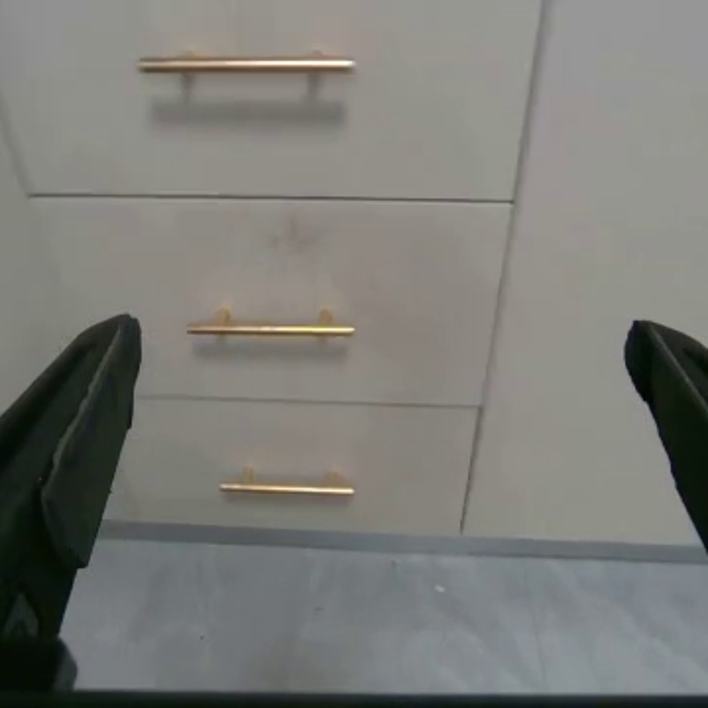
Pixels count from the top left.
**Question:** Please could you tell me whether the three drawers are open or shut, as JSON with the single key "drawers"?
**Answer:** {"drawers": "shut"}

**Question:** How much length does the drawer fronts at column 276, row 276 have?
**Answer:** 13.7 inches

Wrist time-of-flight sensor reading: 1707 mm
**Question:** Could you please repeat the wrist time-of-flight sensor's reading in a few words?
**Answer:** It reads 1707 mm.

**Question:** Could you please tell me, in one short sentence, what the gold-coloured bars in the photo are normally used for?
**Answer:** They are handles, normally used for pulling something open.

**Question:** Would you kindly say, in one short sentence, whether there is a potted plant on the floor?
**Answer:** No, there is no potted plant on the floor.

